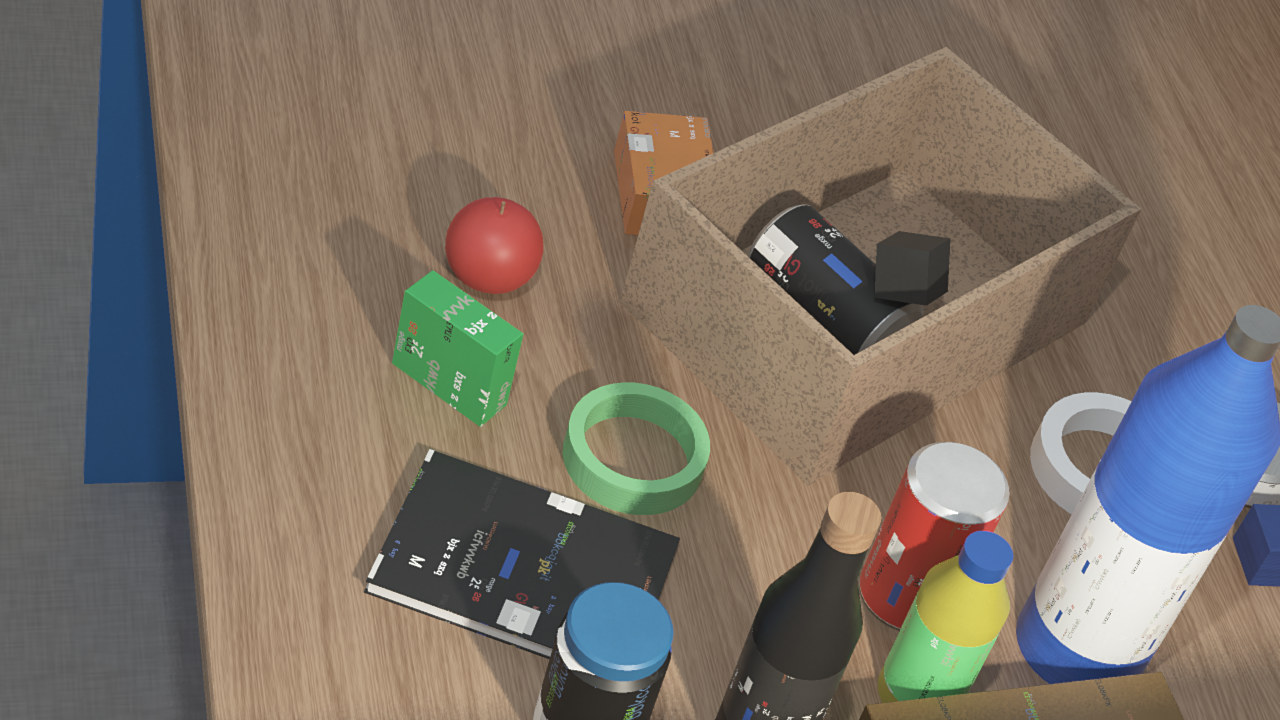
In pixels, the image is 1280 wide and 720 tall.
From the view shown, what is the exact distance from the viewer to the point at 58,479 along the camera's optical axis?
2643 millimetres

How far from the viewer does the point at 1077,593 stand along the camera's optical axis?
146.5 centimetres

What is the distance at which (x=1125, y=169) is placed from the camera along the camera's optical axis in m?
1.899

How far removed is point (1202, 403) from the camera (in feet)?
4.415

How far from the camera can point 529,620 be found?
145.8 cm

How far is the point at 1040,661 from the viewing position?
4.980 feet

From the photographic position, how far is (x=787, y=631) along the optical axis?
4.336ft

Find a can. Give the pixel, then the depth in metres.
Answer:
(829, 278), 1.650 metres

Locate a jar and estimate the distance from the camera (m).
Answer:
(607,656), 1.328 m

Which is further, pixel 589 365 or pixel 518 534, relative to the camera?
pixel 589 365

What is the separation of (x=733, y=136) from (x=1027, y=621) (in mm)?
494

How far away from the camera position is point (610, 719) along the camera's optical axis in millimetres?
1357

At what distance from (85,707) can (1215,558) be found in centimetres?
130.0

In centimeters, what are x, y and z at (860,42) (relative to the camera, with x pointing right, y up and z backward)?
(18.3, 26.4, -194.4)

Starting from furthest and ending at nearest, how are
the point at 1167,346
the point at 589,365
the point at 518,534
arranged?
the point at 1167,346 > the point at 589,365 > the point at 518,534

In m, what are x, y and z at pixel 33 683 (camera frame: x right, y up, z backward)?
(-0.637, -0.340, -2.457)

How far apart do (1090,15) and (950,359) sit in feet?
1.772

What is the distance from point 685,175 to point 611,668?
41.4 cm

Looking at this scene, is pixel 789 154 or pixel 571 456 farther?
pixel 789 154
